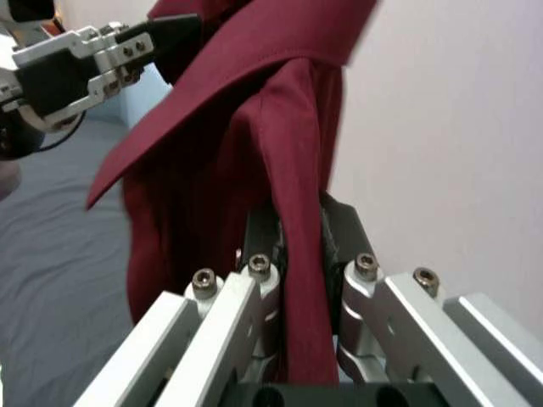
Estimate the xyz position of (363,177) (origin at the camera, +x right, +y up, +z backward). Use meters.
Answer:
(0.239, 0.053, -0.696)

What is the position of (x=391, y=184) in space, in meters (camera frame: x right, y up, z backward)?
(0.288, 0.037, -0.646)

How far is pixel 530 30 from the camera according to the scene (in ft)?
1.46

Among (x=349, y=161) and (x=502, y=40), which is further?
(x=349, y=161)

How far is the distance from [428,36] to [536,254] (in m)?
0.36

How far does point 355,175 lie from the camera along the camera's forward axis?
709mm

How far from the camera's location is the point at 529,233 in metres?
0.48

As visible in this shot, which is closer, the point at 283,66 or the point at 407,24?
the point at 283,66

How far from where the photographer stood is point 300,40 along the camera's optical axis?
4.67 inches

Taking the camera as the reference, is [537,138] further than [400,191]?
No

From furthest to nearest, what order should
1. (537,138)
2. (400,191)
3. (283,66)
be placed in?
(400,191), (537,138), (283,66)

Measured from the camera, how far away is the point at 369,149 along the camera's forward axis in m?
0.67

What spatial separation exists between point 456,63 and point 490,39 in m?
0.06

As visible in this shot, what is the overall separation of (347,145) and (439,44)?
25.3cm

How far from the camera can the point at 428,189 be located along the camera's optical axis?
588 millimetres

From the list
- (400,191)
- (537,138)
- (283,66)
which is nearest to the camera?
(283,66)

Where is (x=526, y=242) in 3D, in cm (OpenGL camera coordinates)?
(45.8, -4.9, -48.5)

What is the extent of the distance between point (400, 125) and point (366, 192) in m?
0.15

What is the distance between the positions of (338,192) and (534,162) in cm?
39.4

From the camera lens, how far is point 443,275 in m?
0.59

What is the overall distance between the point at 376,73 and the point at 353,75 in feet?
0.19

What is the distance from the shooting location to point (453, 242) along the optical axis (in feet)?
1.86

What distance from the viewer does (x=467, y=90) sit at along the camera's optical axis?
513mm
